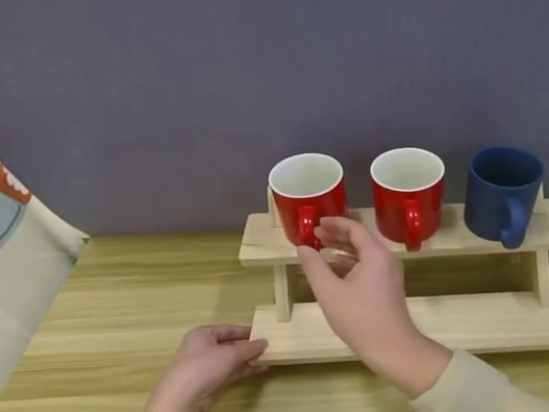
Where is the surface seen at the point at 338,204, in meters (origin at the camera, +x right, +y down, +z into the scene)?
(0.070, -0.002, 0.542)

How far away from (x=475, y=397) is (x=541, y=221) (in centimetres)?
28.7

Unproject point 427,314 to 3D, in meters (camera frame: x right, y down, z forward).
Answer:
(0.180, 0.146, 0.563)

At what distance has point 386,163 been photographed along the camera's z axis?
0.510 metres

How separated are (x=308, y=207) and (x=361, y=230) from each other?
0.094m

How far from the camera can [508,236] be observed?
469 mm

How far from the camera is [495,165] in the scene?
476 mm

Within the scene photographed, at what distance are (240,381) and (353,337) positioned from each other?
272 millimetres

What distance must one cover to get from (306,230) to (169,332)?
0.301 metres

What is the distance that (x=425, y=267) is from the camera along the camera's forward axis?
0.677 metres

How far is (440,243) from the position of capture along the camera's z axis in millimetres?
528

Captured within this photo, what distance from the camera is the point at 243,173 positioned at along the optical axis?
0.662m

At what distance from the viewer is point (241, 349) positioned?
545 mm

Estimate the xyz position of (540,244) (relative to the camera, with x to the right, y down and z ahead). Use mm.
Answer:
(302, 50, 511)

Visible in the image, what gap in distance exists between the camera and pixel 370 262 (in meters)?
0.398

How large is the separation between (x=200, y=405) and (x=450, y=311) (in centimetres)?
29.1

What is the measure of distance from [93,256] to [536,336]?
0.642 meters

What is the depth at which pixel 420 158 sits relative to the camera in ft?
1.655
